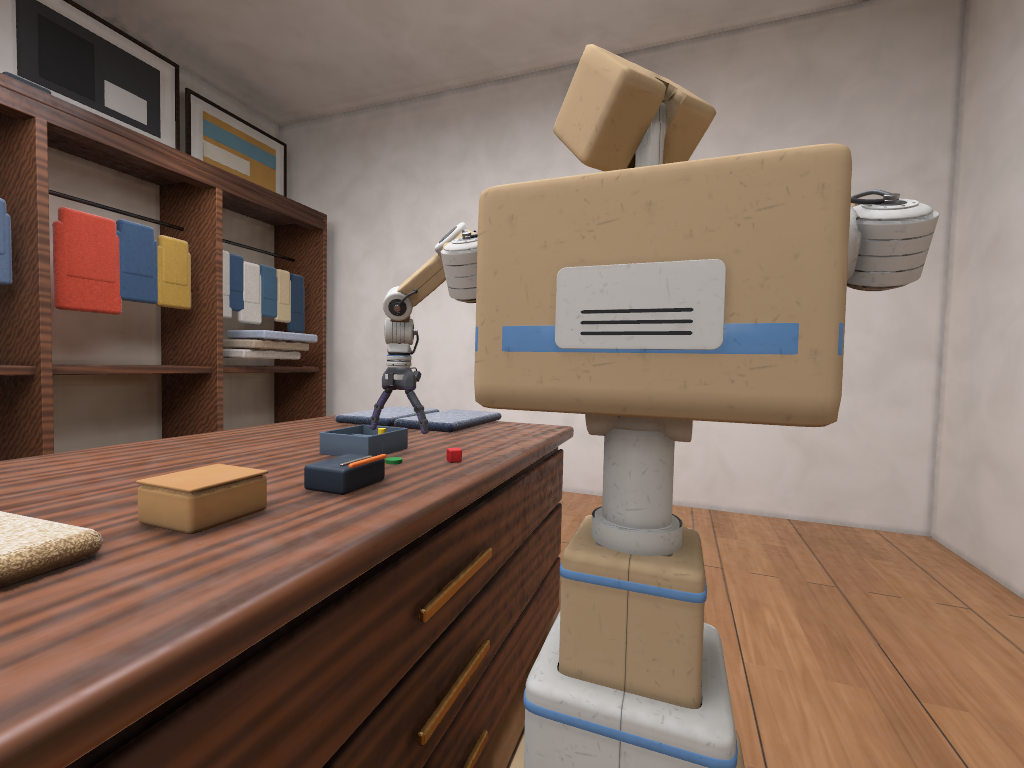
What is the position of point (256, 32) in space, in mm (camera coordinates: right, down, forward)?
(-1945, -2676, 3419)

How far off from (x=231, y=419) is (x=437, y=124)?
3.359 metres

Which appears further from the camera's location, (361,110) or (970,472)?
(361,110)

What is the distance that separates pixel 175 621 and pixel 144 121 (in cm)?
449.9

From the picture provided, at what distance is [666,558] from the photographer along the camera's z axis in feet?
1.913

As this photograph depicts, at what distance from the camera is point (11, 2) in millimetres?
2750

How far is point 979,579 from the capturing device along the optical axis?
2.366m

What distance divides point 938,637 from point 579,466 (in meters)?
2.296

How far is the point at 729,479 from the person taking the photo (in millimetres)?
3381

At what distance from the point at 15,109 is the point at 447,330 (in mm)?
2861

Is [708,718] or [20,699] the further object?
[708,718]

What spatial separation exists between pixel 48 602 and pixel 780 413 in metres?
0.784

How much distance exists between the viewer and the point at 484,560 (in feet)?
3.332

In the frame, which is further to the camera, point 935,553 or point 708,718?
point 935,553

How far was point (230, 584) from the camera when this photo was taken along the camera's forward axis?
504 mm

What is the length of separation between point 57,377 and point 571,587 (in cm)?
400.2

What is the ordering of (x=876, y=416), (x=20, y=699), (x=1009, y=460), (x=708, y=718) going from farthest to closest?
(x=876, y=416) > (x=1009, y=460) > (x=708, y=718) > (x=20, y=699)

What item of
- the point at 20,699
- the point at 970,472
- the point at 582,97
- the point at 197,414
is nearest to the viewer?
the point at 20,699

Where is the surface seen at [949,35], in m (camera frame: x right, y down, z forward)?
(2.780, -2.215, 2.853)

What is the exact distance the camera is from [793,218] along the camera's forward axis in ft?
1.541

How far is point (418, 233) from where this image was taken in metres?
4.242

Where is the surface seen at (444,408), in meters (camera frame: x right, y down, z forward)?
(-0.633, 0.230, 4.207)

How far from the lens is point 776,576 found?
2.344 m
